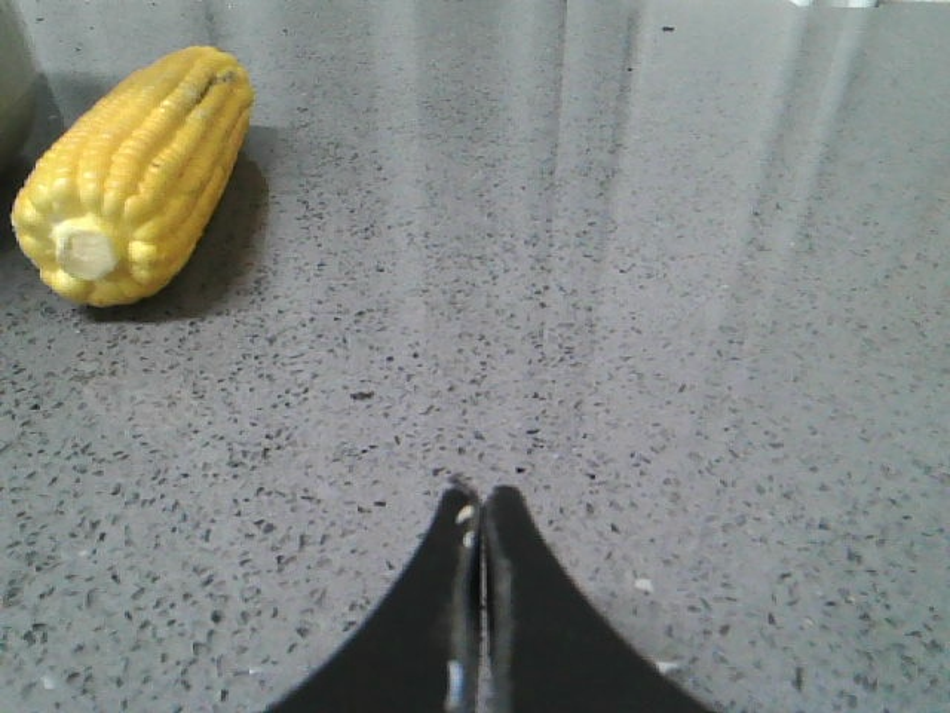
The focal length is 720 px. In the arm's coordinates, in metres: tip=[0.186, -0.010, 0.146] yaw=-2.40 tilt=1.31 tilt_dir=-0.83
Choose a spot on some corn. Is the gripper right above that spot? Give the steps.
Corn: at (135, 170)
Where the gripper would land: (485, 667)
Gap right in the picture ≈ -0.096 m
Gap up in the picture ≈ 0.120 m
Picture right, in the arm's axes = (cos(yaw), sin(yaw)) = (cos(-2.40), sin(-2.40)) = (-0.737, -0.675)
Picture up, in the arm's axes = (-sin(yaw), cos(yaw)) = (0.675, -0.737)
Move = gap right * picture right + gap up * picture up = -0.096 * (-0.737, -0.675) + 0.120 * (0.675, -0.737) = (0.152, -0.024) m
Target = tip + move = (0.186, -0.010) + (0.152, -0.024) = (0.338, -0.034) m
Length of the move = sqrt(0.152^2 + (-0.024)^2) = 0.154 m
Lined up (within 0.02 m)? 0.154 >= 0.02, so no
